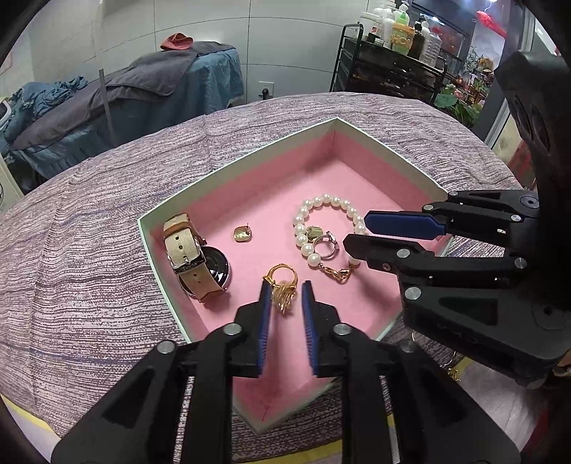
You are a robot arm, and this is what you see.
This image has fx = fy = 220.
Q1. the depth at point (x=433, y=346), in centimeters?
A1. 12.0 cm

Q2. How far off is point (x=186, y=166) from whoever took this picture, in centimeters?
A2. 21.9 cm

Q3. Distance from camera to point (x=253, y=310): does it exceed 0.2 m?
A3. No

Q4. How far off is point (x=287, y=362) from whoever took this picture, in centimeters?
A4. 12.3 cm

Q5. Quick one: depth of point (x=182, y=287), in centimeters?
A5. 14.2 cm

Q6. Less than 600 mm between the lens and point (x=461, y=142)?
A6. Yes

